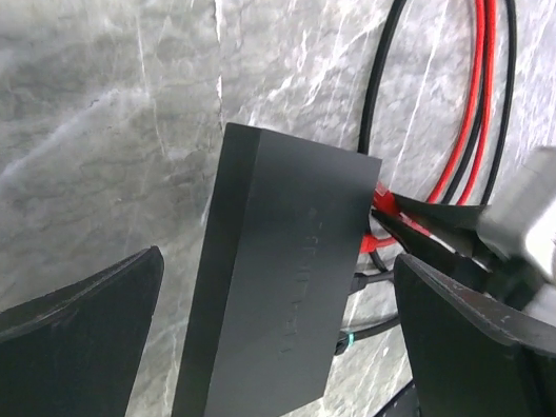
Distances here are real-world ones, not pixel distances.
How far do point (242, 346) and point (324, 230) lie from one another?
2.89 inches

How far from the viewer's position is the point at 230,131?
191 millimetres

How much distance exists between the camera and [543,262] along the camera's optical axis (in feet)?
0.396

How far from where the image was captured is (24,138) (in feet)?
0.456

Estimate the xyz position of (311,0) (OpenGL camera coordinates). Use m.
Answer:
(0.017, 0.106, -0.208)

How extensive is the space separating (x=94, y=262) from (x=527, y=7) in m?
0.462

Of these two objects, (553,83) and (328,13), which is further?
(553,83)

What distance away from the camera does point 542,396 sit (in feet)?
0.195

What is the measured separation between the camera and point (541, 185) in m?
0.130

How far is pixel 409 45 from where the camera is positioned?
10.97 inches

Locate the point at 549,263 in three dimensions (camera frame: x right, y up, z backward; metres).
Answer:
(0.082, -0.017, -0.121)

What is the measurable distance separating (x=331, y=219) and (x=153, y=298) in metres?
0.111

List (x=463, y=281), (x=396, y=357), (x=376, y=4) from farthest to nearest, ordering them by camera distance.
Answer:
(x=396, y=357)
(x=376, y=4)
(x=463, y=281)

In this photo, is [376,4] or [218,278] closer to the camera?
[218,278]

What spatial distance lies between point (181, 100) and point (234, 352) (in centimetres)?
11.8

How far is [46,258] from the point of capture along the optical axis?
153mm

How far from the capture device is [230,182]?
0.615ft

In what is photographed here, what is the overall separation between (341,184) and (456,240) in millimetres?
68

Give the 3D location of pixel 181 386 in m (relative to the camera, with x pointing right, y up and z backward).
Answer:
(-0.048, -0.090, -0.208)

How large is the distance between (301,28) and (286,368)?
18.2 cm

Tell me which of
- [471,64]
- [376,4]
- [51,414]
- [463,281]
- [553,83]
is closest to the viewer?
[51,414]

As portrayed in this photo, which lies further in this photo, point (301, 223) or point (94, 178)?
point (301, 223)

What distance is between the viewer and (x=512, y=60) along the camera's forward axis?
40.3 cm
